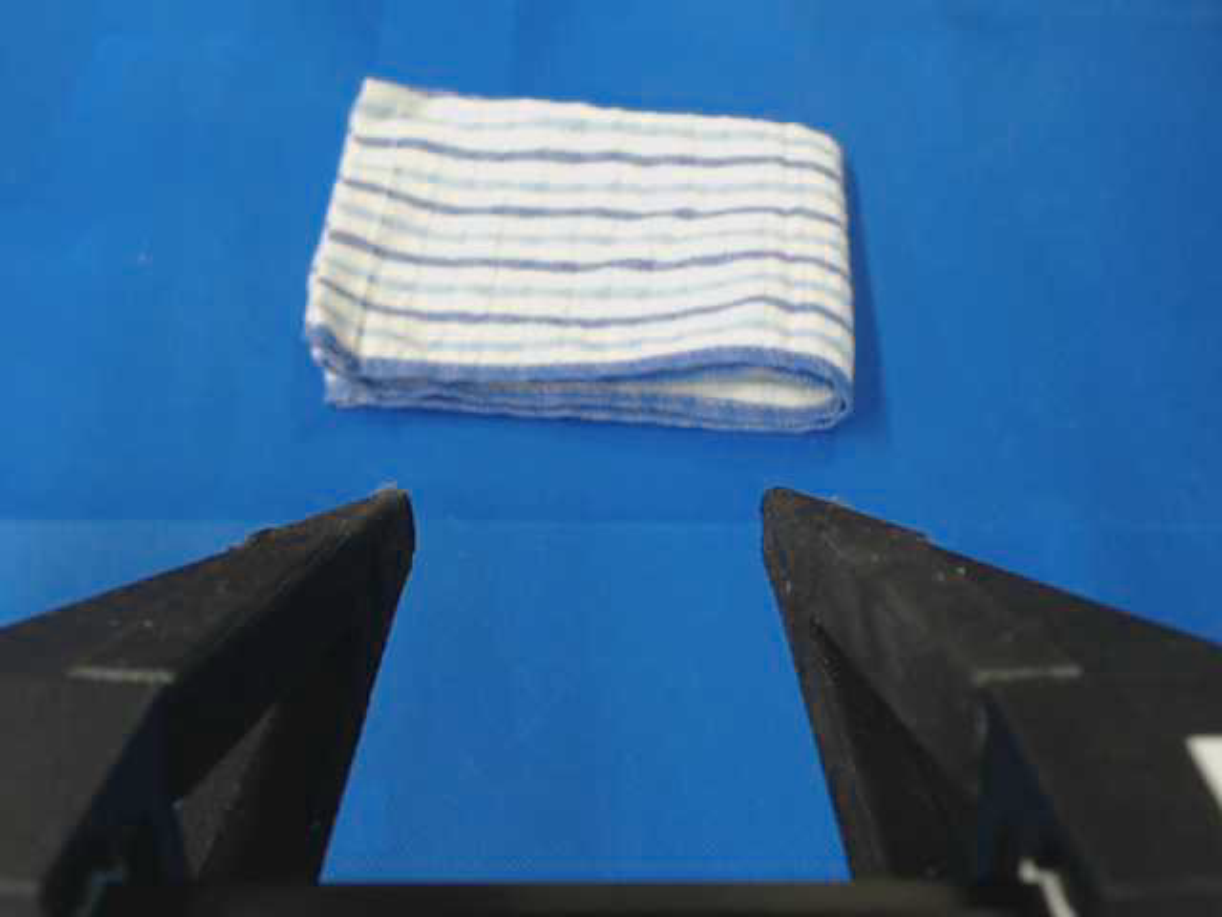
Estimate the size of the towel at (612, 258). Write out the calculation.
Real span ≈ 17.7 cm
Endpoints: (319, 241), (851, 272)
Span in pixels = √((851 − 319)² + (272 − 241)²) = 533 px
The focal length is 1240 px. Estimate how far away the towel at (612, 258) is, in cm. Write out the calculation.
Depth = focal length × real span ÷ span in pixels = 1240 × 17.7 ÷ 533 = 41.2 cm
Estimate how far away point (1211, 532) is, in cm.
36.3
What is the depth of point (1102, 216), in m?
0.445
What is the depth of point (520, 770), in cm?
31.9
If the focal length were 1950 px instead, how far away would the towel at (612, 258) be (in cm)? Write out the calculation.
Depth = focal length × real span ÷ span in pixels = 1950 × 17.7 ÷ 533 = 64.8 cm
